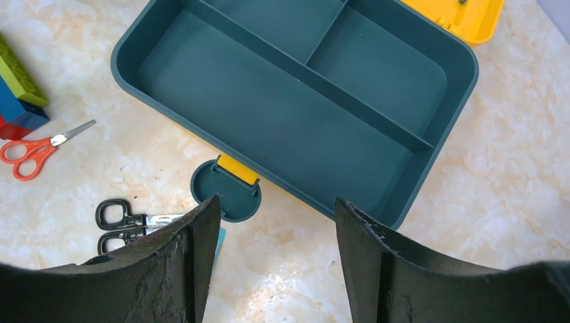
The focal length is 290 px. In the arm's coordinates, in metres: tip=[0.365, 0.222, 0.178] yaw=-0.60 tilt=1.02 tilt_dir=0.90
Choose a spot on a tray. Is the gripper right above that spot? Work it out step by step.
Tray: at (296, 101)
Where the gripper would land: (263, 205)
Error right in the picture ≈ 0.018 m
Error up in the picture ≈ 0.074 m
Picture right, in the arm's axes = (cos(yaw), sin(yaw)) = (cos(-0.60), sin(-0.60)) = (0.825, -0.565)
Picture up, in the arm's axes = (-sin(yaw), cos(yaw)) = (0.565, 0.825)
Move = error right × picture right + error up × picture up = 0.018 × (0.825, -0.565) + 0.074 × (0.565, 0.825) = (0.057, 0.051) m
New position = tip + move = (0.365, 0.222) + (0.057, 0.051) = (0.422, 0.273) m
Length of the move = √(0.057² + 0.051²) = 0.076 m
Lined up (within 0.02 m)? 0.076 ≥ 0.02, so no
